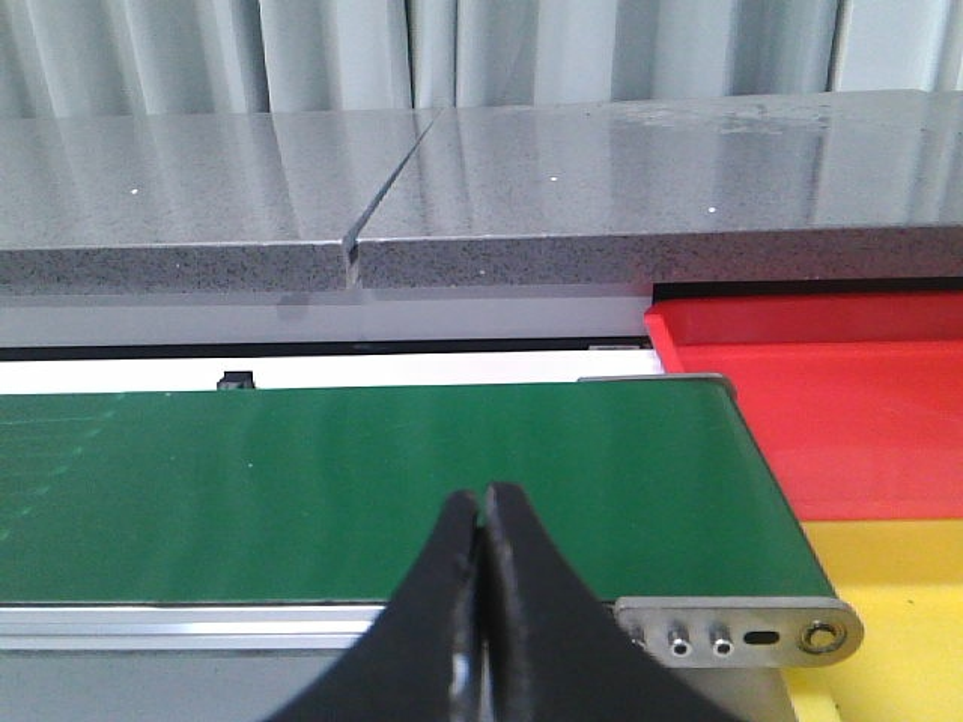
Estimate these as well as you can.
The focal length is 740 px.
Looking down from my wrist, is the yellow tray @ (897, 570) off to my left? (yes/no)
no
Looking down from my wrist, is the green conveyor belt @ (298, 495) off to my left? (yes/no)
yes
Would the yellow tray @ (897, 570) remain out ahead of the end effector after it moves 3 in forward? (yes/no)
yes
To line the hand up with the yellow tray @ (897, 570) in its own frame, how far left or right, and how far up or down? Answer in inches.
right 7.3, down 5.6
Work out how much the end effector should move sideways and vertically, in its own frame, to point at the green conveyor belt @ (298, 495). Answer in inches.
left 3.1, down 3.8
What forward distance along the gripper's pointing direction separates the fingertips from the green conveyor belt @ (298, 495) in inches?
6.7
